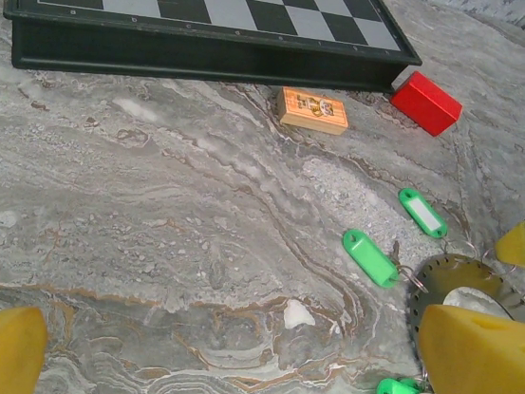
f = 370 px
Q: real length of the red block? Roughly is fine.
A: 61 millimetres.
